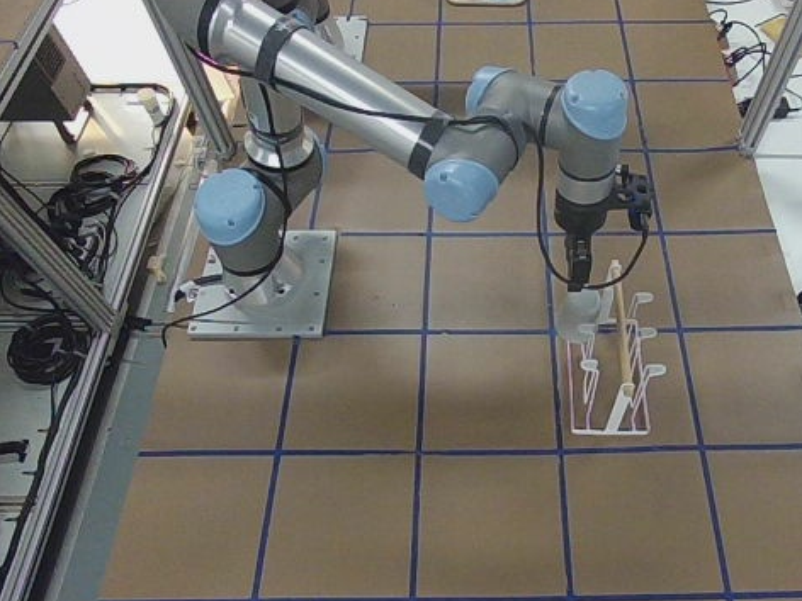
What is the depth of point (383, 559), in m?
0.977
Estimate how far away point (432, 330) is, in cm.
118.3
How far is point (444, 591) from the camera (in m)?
0.951
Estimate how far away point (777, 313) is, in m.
1.189
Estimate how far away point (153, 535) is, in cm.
99.5
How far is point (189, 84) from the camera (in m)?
1.248
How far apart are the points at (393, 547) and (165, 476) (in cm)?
40.3
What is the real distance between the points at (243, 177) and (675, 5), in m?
1.303
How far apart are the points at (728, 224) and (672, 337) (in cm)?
31.5
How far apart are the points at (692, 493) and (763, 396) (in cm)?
23.1
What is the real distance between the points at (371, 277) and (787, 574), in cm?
89.5
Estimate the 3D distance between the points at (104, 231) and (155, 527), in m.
1.542
